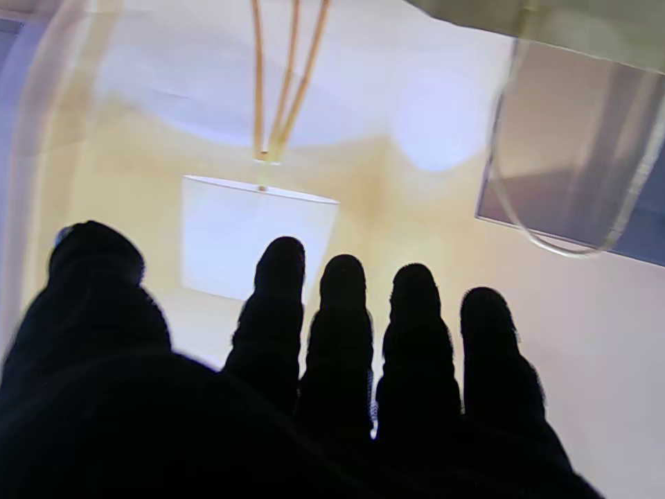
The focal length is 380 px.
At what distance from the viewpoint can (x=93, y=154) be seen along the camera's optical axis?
58.0 centimetres

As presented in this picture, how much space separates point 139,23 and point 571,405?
869 mm

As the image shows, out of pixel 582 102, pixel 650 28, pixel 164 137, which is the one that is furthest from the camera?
pixel 164 137

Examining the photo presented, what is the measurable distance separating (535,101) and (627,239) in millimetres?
212

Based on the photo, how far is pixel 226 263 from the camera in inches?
23.94

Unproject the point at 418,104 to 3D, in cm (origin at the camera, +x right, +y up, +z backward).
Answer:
(11.8, 20.0, -52.2)

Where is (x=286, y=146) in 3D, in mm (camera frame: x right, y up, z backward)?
(-71, 158, -577)

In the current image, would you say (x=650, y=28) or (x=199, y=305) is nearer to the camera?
(x=650, y=28)

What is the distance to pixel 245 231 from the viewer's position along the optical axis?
59.9 centimetres

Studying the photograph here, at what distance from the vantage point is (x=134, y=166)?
1.925ft

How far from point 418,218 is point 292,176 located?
20.0 centimetres

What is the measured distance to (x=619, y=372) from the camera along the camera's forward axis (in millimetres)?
524

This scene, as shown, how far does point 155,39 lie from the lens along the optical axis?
1.905 ft

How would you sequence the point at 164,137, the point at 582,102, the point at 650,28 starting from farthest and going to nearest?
the point at 164,137 → the point at 582,102 → the point at 650,28

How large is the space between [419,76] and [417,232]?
214 mm

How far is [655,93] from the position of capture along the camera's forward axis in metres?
0.447

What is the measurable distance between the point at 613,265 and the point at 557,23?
43.6cm

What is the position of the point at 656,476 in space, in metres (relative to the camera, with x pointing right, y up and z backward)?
(0.453, -0.318, -0.538)

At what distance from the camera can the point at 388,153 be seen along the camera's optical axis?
547mm

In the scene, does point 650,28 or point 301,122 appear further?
point 301,122

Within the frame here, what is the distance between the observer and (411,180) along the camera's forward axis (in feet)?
1.793

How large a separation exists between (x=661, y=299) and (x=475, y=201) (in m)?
0.263
